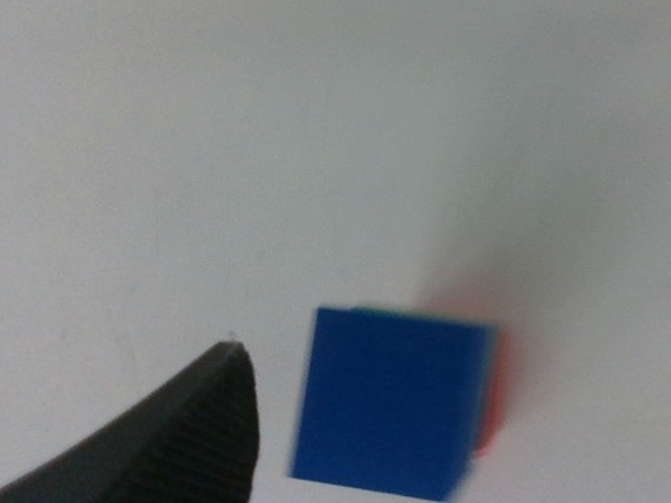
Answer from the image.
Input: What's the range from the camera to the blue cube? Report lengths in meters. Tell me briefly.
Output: About 0.209 metres from the camera.
